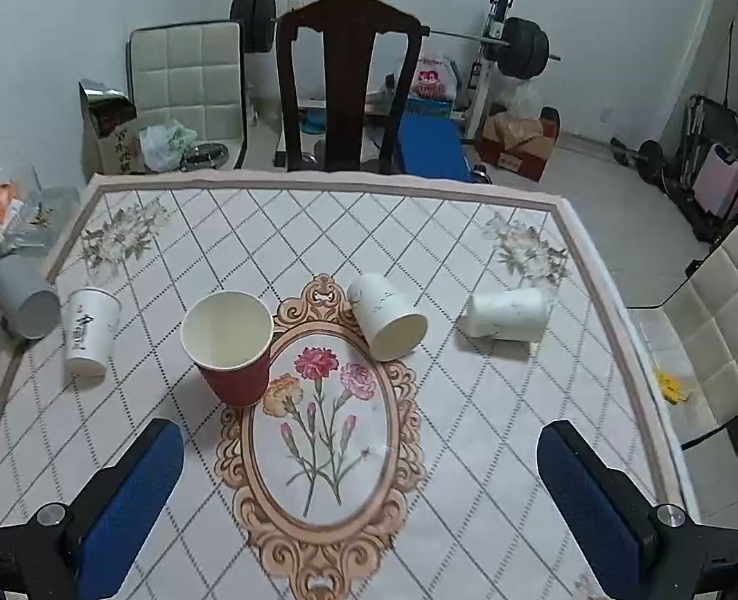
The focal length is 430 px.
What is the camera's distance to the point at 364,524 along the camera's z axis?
372mm

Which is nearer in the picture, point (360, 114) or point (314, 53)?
point (360, 114)

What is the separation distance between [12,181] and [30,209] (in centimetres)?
8.8

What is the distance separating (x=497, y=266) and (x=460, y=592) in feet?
1.464

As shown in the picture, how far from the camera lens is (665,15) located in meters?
1.717

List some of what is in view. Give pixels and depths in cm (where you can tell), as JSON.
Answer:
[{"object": "white padded chair", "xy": [737, 326]}, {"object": "red paper cup", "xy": [229, 348], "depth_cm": 38.7}, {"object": "grey mug", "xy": [24, 294], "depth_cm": 40.0}, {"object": "dark wooden chair", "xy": [347, 82], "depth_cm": 114.3}, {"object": "patterned tablecloth", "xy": [472, 425], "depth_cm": 45.3}]

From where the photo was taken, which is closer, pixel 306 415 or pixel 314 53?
pixel 306 415

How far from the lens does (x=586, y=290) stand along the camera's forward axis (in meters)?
0.611

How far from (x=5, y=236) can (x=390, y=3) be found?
6.715 feet

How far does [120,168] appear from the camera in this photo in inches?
39.93

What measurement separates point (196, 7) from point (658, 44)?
8.884 feet

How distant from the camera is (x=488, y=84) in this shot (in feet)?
6.537

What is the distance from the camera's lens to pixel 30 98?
2.187 feet

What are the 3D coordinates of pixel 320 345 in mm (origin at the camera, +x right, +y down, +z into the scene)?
(-57, 53, 498)

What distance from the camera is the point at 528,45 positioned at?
1.643m

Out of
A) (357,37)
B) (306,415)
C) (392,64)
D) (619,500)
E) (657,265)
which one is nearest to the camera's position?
(619,500)

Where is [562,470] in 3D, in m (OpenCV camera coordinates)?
(0.052, 0.045, 0.100)

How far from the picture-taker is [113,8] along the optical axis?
91.2 centimetres
